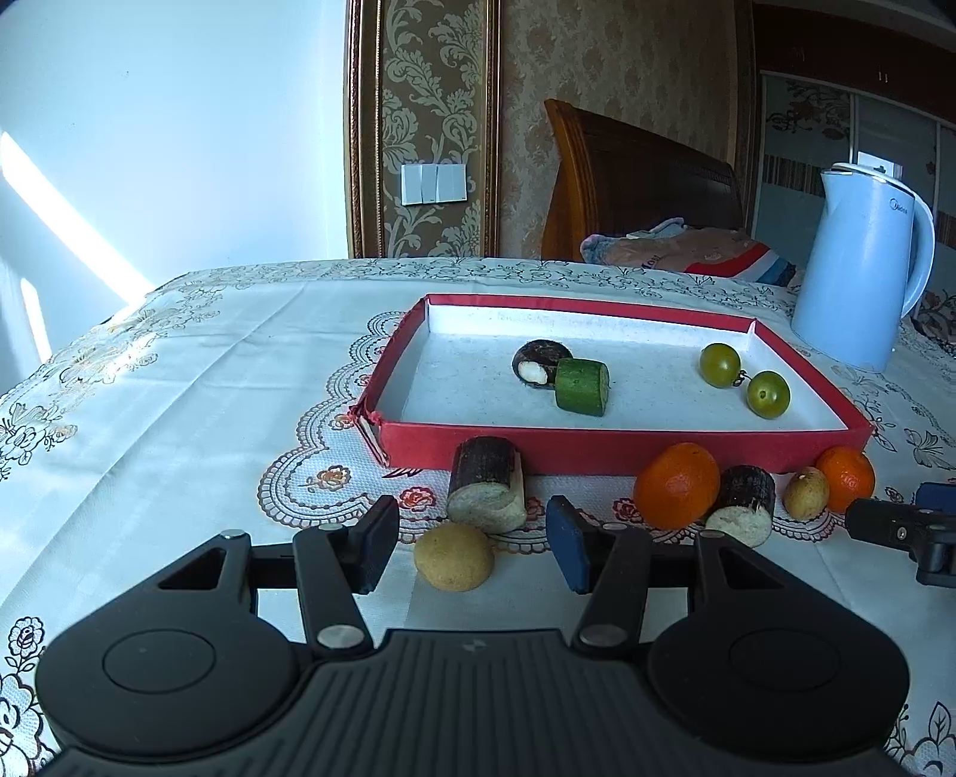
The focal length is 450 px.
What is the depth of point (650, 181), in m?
1.41
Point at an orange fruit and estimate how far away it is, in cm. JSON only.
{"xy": [679, 486], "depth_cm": 17.8}
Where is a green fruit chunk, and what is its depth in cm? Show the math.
Location: (582, 381)
Edges: (577, 412), (585, 360)
Span in pixels = √((585 - 577)² + (412 - 360)²) = 53 px
Real span ≈ 3.3 cm
Depth = focal length × real span / span in pixels = 450 × 3.3 / 53 = 28.0 cm
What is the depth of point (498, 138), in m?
0.96
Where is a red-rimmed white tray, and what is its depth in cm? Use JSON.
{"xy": [443, 384], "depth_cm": 30.8}
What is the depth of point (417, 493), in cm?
21.7
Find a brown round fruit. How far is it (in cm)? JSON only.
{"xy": [808, 489], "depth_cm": 18.4}
